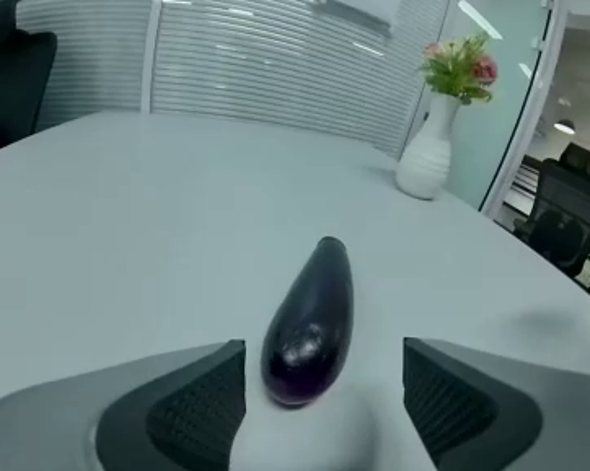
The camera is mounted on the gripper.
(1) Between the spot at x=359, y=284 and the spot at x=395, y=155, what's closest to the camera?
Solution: the spot at x=359, y=284
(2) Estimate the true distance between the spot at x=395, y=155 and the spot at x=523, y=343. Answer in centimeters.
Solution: 108.8 cm
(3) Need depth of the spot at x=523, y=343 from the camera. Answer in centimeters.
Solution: 16.3 cm
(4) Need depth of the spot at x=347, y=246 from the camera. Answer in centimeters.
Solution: 26.9 cm
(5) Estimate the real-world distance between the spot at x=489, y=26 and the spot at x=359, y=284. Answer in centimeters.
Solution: 173.7 cm
